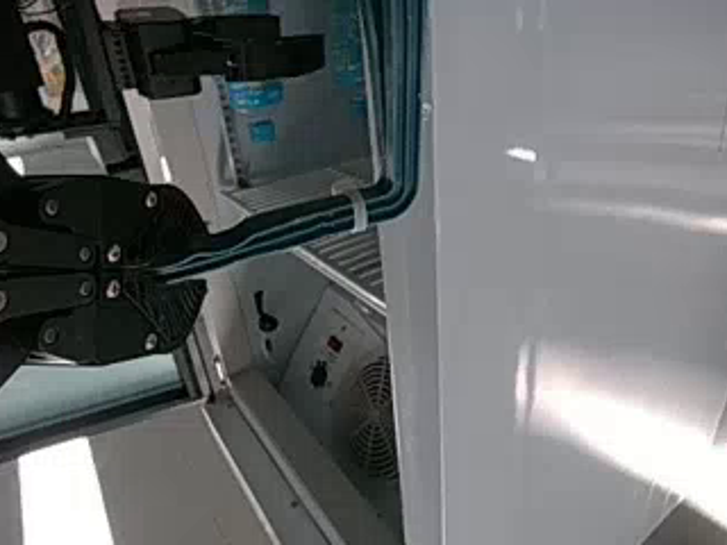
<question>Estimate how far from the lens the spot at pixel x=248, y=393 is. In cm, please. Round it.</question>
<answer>66</answer>
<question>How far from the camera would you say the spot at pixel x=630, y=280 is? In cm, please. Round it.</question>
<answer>33</answer>
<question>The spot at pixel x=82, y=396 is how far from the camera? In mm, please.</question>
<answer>670</answer>
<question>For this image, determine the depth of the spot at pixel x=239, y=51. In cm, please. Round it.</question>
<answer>36</answer>
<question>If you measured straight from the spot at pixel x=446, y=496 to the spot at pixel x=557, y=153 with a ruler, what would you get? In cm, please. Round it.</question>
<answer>20</answer>
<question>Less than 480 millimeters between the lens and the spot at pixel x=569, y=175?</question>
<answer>yep</answer>
